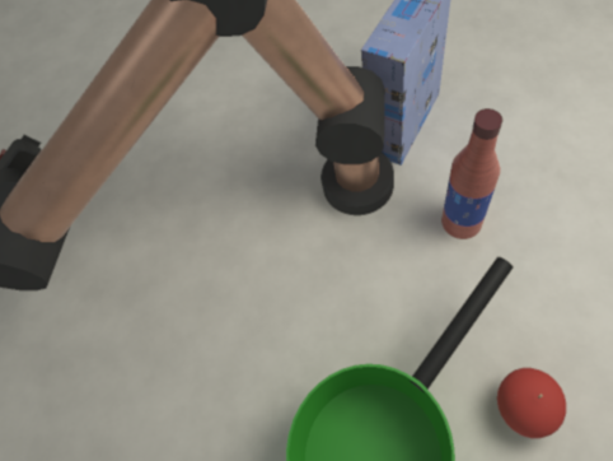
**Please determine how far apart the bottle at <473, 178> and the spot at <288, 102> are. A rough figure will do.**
0.41 m

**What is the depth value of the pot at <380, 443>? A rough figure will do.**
0.58 m

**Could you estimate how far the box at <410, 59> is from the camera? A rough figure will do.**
0.59 m

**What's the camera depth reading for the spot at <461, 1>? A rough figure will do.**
0.92 m

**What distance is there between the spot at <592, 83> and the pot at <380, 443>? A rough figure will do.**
0.67 m

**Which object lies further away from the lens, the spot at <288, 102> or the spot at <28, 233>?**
The spot at <288, 102>

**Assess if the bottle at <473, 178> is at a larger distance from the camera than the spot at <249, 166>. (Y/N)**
N

